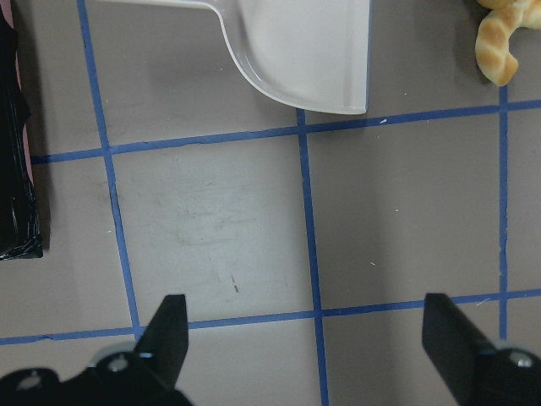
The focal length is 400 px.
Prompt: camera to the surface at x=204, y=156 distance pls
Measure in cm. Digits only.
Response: 48.1

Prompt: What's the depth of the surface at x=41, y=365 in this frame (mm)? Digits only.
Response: 533

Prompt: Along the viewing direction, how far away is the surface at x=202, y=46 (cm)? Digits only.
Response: 45.8

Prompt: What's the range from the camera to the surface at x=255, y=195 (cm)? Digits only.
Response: 48.8

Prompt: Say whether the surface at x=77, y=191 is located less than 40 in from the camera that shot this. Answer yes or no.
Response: yes

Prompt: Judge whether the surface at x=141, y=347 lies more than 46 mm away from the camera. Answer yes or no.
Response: yes

